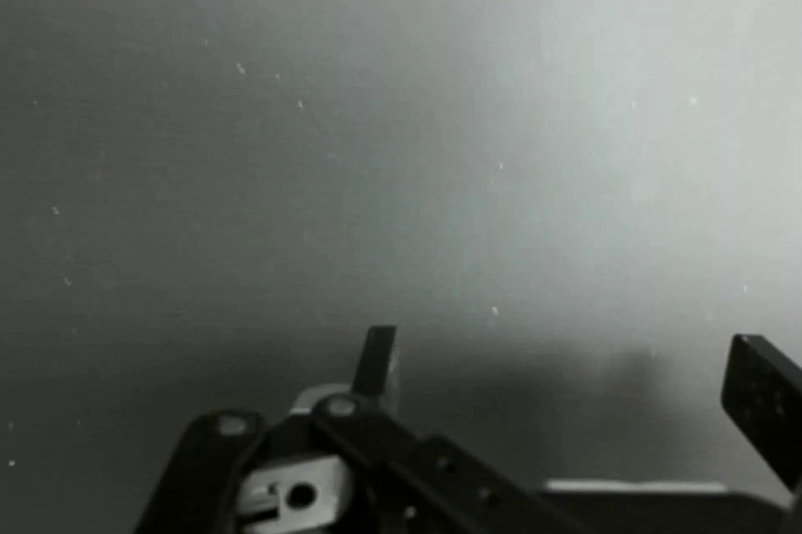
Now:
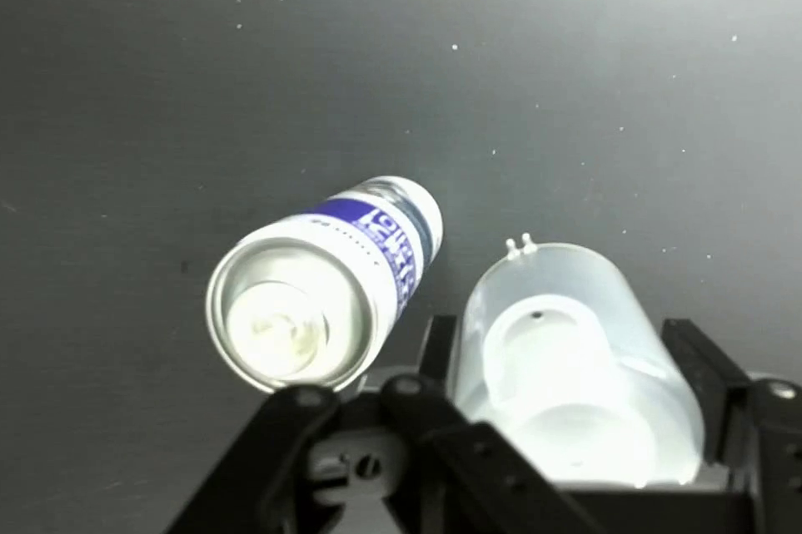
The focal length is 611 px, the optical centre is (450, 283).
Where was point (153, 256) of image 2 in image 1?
out of view
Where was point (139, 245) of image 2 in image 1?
out of view
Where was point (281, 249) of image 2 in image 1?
out of view
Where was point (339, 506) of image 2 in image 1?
on the gripper
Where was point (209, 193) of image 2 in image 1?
out of view
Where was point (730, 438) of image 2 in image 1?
on the gripper
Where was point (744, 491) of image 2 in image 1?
on the gripper
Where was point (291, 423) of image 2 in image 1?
on the gripper
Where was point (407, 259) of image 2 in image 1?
out of view
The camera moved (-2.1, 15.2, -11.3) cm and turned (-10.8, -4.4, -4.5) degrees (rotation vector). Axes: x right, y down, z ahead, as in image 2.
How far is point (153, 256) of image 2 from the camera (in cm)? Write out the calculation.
Same point in image 1: out of view, so can't triangulate
Depth by eye: about 38.7 cm
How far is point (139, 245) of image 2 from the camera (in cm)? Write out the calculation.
Same point in image 1: out of view, so can't triangulate
Depth by eye: about 38.5 cm
